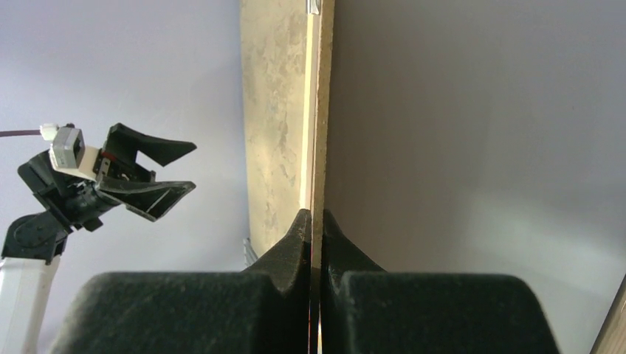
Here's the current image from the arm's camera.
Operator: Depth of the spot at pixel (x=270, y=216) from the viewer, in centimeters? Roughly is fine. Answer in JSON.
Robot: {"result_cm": 64}
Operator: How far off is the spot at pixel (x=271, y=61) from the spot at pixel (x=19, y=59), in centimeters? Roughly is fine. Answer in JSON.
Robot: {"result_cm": 51}
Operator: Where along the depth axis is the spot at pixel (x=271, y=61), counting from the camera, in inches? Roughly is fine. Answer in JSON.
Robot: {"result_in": 21}
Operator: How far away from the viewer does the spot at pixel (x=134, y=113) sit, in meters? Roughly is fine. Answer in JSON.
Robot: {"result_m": 0.71}
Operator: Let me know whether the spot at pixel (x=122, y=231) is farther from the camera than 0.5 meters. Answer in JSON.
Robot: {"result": true}
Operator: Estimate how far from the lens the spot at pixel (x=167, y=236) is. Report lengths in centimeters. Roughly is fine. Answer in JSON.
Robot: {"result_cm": 80}
